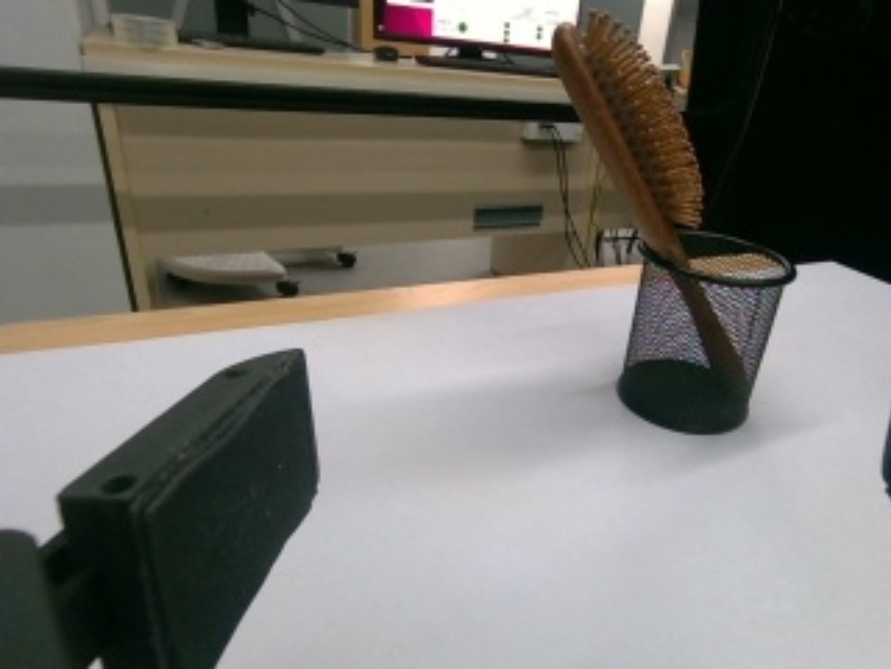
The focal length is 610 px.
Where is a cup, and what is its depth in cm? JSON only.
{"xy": [705, 302], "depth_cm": 32.0}
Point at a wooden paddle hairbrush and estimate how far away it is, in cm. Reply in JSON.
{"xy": [611, 79], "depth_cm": 28.4}
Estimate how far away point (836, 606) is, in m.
0.248
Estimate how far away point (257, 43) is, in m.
1.441
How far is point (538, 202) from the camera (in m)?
1.719
